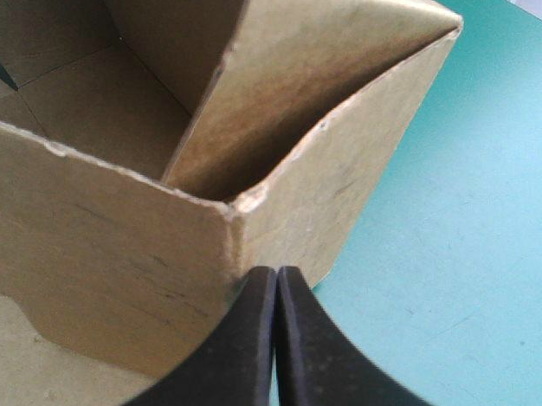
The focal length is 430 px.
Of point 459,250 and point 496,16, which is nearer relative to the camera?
point 459,250

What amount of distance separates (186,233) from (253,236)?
0.017 metres

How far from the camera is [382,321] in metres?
0.279

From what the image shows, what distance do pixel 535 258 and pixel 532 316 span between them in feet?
0.158

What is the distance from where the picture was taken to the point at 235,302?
9.8cm

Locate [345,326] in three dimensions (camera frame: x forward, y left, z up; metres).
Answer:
(0.276, -0.047, -0.078)

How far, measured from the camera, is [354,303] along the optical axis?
0.283 metres

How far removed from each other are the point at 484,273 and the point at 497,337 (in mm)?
45

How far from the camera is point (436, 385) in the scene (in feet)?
0.859

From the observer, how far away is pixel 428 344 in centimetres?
27.5

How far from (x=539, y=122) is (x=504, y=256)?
0.549 feet

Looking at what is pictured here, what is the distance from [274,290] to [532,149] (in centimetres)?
37.2

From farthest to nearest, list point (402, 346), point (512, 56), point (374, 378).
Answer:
point (512, 56) > point (402, 346) > point (374, 378)

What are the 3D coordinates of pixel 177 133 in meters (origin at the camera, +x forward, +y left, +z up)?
(0.329, 0.072, 0.054)

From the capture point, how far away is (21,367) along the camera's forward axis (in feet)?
0.803

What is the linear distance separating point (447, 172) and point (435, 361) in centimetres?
15.8

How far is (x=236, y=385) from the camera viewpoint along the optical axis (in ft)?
0.220

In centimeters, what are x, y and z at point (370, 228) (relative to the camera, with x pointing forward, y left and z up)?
(31.8, -7.3, -1.9)

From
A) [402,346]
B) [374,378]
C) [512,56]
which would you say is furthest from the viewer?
[512,56]

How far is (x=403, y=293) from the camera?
0.293 m

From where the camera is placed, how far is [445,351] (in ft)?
0.900

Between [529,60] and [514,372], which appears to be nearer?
[514,372]

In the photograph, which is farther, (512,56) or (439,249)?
(512,56)
